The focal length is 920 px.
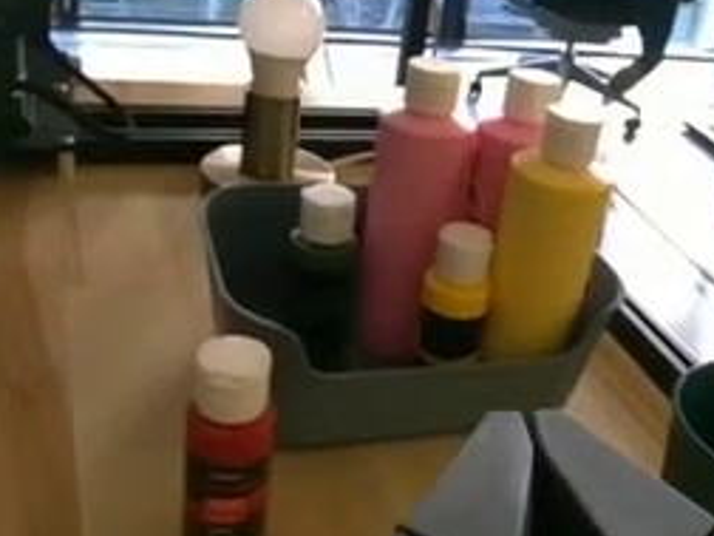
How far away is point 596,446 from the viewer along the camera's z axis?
0.297 ft

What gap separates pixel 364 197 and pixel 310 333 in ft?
0.269

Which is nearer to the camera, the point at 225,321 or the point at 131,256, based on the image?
the point at 225,321

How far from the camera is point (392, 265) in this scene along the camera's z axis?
47.7cm

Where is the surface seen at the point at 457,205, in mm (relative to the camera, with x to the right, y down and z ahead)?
(53, -32, 467)

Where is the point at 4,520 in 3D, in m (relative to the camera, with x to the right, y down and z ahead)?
(-0.144, 0.105, 0.393)

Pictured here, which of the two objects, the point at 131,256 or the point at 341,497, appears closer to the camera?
the point at 341,497

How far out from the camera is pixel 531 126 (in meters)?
0.459

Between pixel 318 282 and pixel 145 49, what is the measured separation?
2.929 meters

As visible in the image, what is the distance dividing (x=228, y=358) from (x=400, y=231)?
0.517 ft

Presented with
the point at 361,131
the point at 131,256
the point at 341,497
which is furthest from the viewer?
the point at 361,131

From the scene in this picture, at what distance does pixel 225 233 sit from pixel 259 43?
0.187 metres

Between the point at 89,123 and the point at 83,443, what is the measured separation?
33.8 centimetres

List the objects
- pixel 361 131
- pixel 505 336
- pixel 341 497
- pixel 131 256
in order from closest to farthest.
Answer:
1. pixel 341 497
2. pixel 505 336
3. pixel 131 256
4. pixel 361 131

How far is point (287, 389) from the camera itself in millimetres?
420

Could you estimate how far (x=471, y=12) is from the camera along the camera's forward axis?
3552mm

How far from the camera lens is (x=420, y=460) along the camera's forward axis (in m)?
0.450

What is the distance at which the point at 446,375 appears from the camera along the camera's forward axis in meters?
0.438

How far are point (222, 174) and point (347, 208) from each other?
23.1cm

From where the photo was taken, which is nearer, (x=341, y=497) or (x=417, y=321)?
(x=341, y=497)

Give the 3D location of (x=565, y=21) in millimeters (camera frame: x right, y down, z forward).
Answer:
(662, -778, 2851)

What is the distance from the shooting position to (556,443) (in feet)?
0.300

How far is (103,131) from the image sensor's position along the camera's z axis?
0.708 meters
